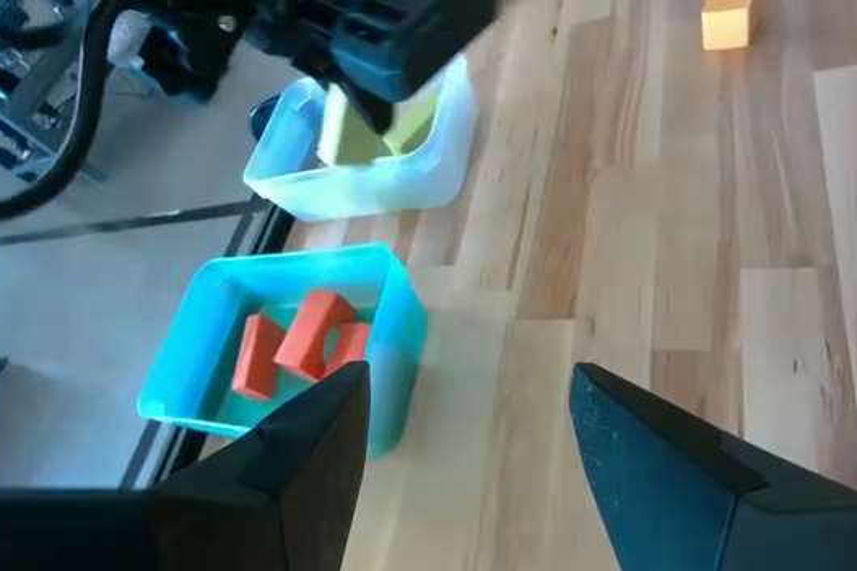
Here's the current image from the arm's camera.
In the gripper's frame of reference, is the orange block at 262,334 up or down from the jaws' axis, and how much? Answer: Down by 10.7 centimeters
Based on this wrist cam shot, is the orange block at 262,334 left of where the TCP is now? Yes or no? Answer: Yes
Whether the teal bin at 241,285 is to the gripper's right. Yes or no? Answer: No
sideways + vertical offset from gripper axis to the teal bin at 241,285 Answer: Left by 16.5 centimeters, down by 8.1 centimeters
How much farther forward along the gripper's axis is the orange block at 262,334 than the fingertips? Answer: Roughly 27.0 centimeters
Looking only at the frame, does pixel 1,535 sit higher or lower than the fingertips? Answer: Lower
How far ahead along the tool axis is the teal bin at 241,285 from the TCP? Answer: Roughly 30.7 centimeters
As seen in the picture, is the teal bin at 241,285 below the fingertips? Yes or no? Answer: No
